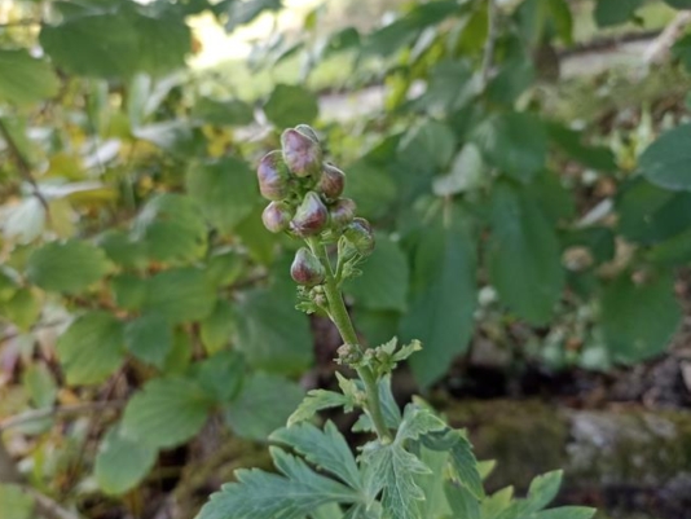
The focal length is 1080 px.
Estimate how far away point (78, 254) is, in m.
0.535
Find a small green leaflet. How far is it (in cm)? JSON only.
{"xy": [272, 496], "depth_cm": 40.9}
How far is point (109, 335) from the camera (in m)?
0.560
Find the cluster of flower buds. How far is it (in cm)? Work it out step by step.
Position in the image: (308, 201)
Opposite edges: (282, 133), (322, 280)
Span in pixels = √((322 - 282)² + (280 - 133)²) = 152 px
Physical span ≈ 4.7 cm
Distance = focal length × physical span / span in pixels = 1080 × 4.7 / 152 = 33.4 cm
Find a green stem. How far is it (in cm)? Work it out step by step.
Position in the image: (350, 339)
Opposite edges: (313, 238), (388, 440)
Span in pixels = √((388 - 313)² + (440 - 238)²) = 215 px
Physical span ≈ 7.0 cm
Distance = focal length × physical span / span in pixels = 1080 × 7.0 / 215 = 35.2 cm
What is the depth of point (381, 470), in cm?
36.4
